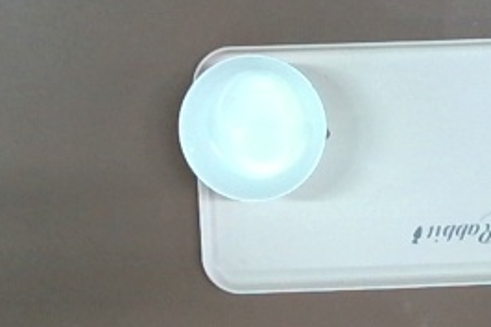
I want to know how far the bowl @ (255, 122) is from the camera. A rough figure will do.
Around 61 cm.
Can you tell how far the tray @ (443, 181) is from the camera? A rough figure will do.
It's 64 cm away.
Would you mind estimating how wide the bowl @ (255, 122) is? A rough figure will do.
12 cm wide.
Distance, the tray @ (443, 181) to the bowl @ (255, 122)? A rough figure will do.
Somewhere around 18 cm.
